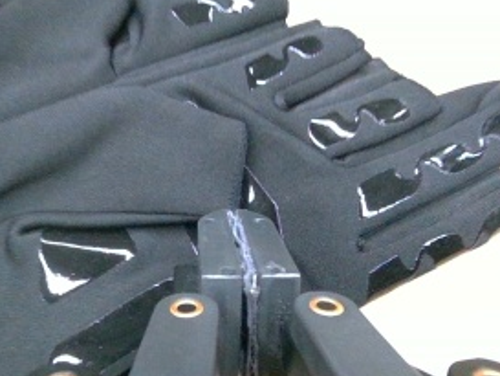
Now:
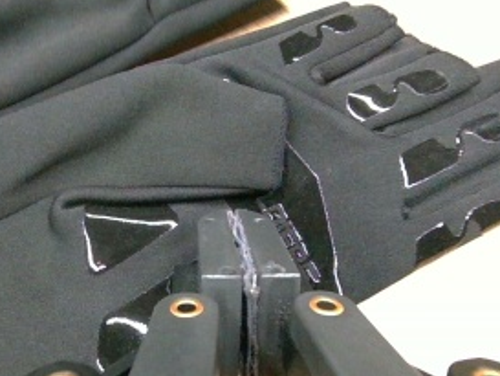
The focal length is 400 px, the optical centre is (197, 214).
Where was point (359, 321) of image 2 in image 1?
on the gripper
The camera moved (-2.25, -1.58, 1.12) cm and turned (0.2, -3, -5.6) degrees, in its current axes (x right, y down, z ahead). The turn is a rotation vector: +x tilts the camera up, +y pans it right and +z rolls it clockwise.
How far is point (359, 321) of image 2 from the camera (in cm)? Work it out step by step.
Match in image 1: it moves with the camera, so can't triangulate
Depth by eye ≈ 6.5 cm
